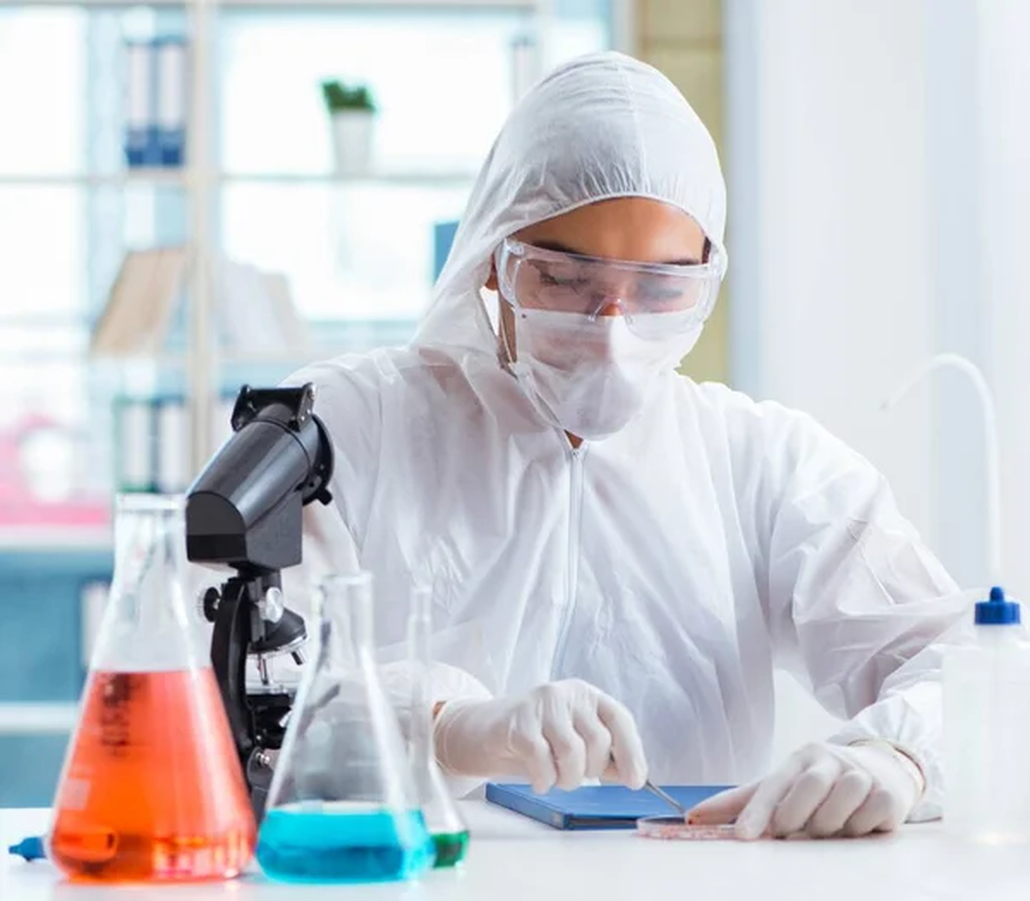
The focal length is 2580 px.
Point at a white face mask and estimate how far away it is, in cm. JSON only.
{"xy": [591, 368], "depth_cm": 208.0}
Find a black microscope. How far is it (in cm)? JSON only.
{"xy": [258, 556], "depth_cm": 148.7}
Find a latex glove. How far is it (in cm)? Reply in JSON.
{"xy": [823, 795], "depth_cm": 156.1}
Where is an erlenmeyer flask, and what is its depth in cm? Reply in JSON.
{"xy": [151, 728], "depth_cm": 131.3}
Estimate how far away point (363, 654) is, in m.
1.348
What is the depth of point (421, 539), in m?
2.112
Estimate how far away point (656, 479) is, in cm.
221.0
